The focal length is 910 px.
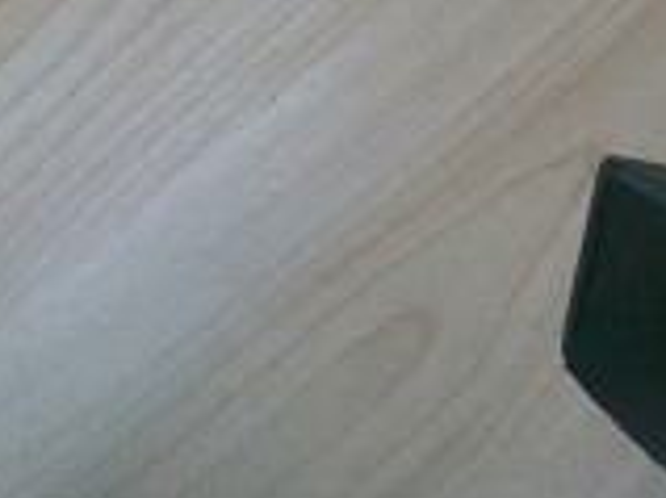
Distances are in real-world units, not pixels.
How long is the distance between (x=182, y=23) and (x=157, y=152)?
0.034m

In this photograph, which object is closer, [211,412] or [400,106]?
[211,412]

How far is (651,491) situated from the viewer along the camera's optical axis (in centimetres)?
14.5

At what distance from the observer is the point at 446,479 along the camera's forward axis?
0.461ft

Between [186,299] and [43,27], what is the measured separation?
69mm

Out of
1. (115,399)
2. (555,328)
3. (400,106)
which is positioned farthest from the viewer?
(400,106)

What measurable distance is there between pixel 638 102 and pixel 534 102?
0.064ft

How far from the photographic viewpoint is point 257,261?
6.09 inches

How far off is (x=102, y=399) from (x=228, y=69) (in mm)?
72

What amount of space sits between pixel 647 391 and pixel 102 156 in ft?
0.334

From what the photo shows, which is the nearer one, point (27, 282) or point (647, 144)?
point (27, 282)

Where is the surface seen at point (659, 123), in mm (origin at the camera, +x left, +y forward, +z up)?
(-58, 185, 23)

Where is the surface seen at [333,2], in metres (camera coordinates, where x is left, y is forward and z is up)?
(0.001, 0.191, 0.051)

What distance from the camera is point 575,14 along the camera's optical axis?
19.8 cm

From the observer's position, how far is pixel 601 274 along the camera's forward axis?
0.099 meters

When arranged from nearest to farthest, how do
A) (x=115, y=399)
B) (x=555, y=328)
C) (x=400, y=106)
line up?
(x=115, y=399) < (x=555, y=328) < (x=400, y=106)

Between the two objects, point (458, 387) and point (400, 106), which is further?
point (400, 106)

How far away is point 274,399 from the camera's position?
0.142 meters

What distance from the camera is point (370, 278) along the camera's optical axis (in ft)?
0.514

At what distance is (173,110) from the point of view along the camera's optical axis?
0.169m

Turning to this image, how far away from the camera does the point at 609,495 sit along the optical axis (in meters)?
0.144

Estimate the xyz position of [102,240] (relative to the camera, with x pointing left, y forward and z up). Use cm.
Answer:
(3.9, 15.2, 0.1)

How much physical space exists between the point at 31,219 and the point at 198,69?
4.6 cm
